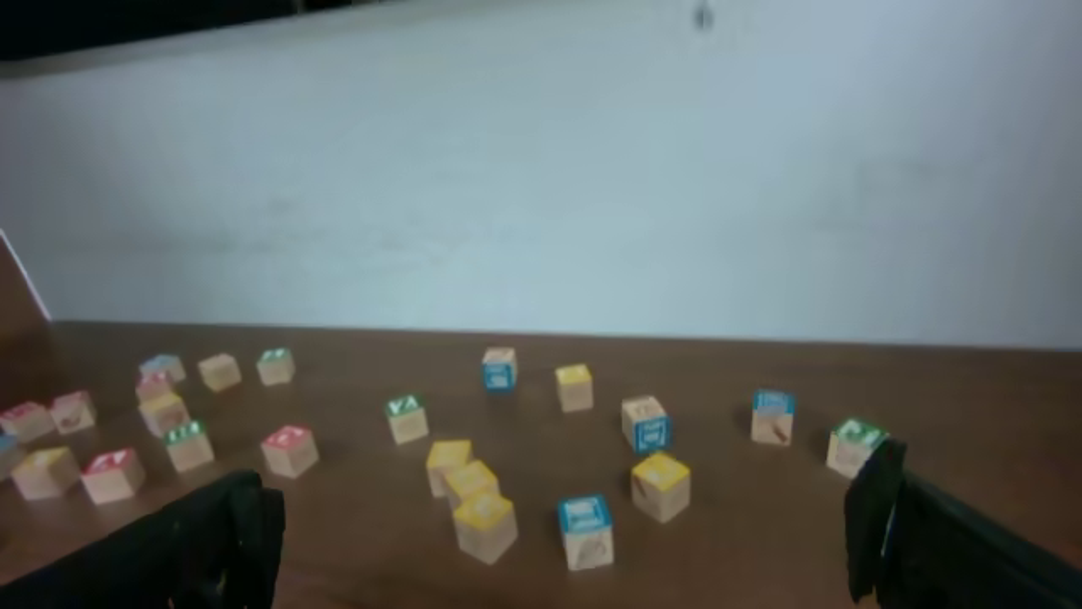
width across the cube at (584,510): 3.0 centimetres.
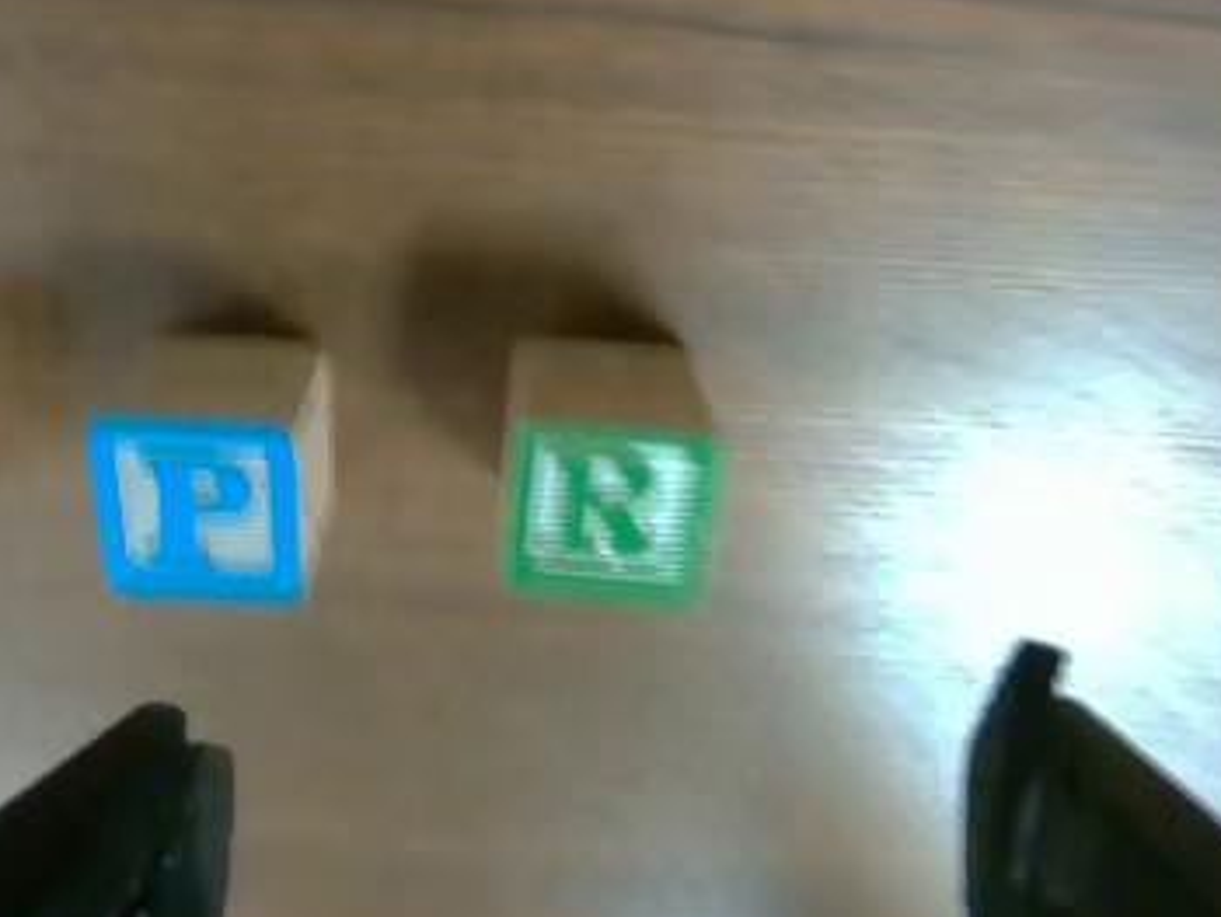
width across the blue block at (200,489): 3.0 centimetres.
